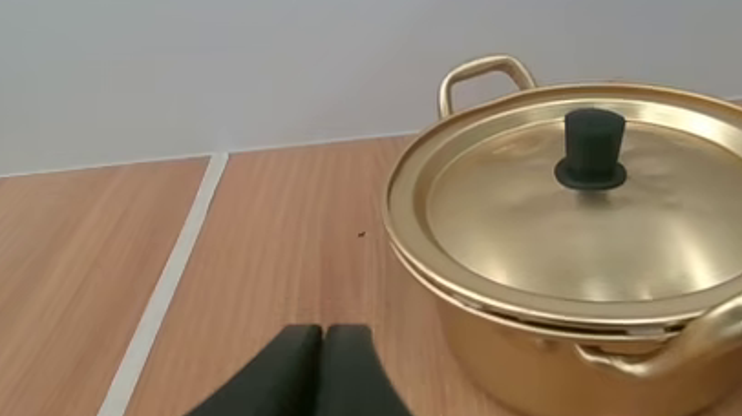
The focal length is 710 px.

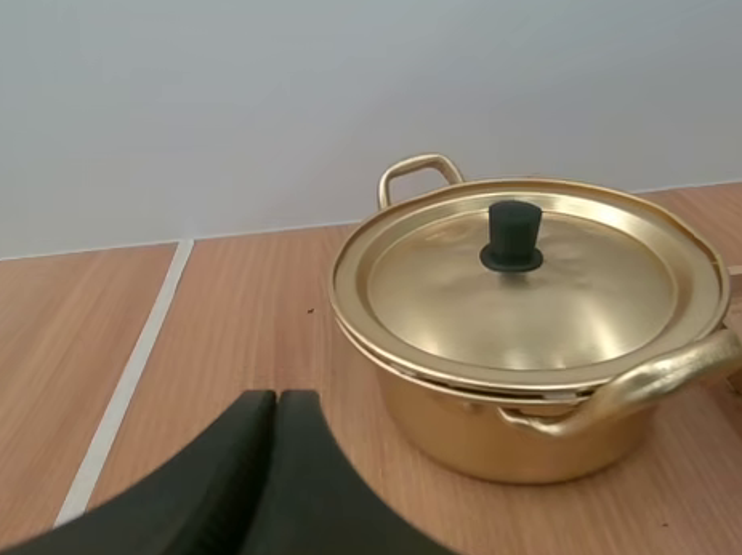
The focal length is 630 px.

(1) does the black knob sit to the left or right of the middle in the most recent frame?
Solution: right
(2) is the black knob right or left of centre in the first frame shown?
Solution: right
